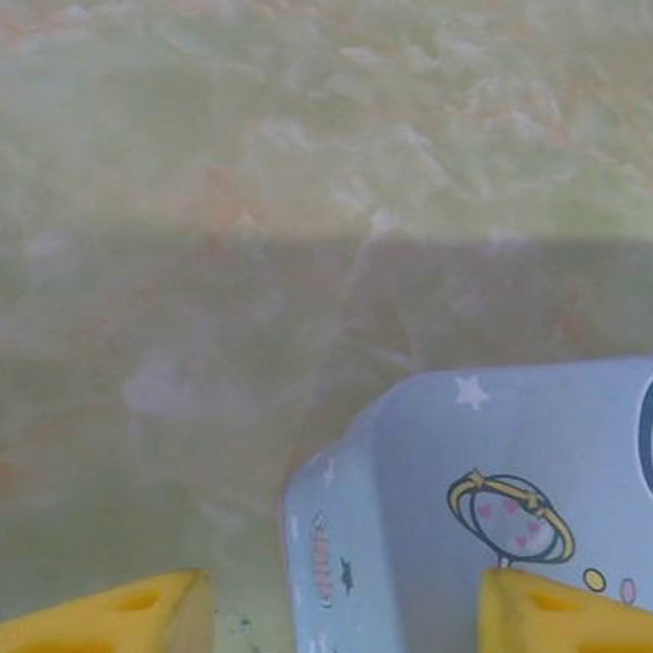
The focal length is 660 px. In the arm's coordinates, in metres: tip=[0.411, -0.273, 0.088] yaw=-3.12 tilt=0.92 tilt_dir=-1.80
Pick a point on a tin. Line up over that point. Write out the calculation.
Tin: pixel (370, 507)
Going straight down, the gripper lands at: (251, 579)
Gap right in the picture ~ 0.004 m
Gap up in the picture ~ 0.008 m
Picture right, in the arm's axes = (cos(yaw), sin(yaw)) = (cos(-3.12), sin(-3.12)) = (-1.000, -0.022)
Picture up, in the arm's axes = (-sin(yaw), cos(yaw)) = (0.022, -1.000)
Move = gap right * picture right + gap up * picture up = 0.004 * (-1.000, -0.022) + 0.008 * (0.022, -1.000) = (-0.004, -0.008) m
Goal = tip + move = (0.411, -0.273) + (-0.004, -0.008) = (0.407, -0.281) m
Length of the move = sqrt((-0.004)**2 + (-0.008)**2) = 0.009 m
Lined up before the move (within 0.02 m)? 0.009 < 0.02, so yes
